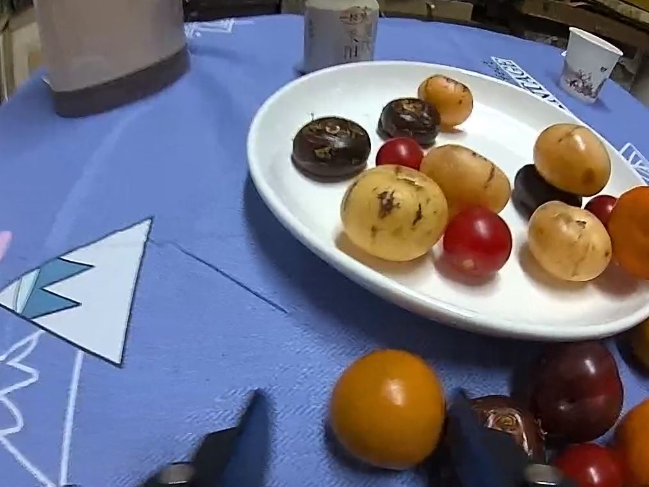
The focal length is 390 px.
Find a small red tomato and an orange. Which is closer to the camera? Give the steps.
Small red tomato: pixel (478, 239), depth ≈ 16.0 cm
Orange: pixel (389, 400), depth ≈ 11.4 cm
Depths: 11.4 < 16.0
Closer to the camera: orange
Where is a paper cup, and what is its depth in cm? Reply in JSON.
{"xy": [591, 59], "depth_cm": 34.5}
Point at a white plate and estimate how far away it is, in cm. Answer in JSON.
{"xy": [524, 302], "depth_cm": 17.3}
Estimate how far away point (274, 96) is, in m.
0.213
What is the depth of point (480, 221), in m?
0.161
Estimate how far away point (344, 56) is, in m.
0.293
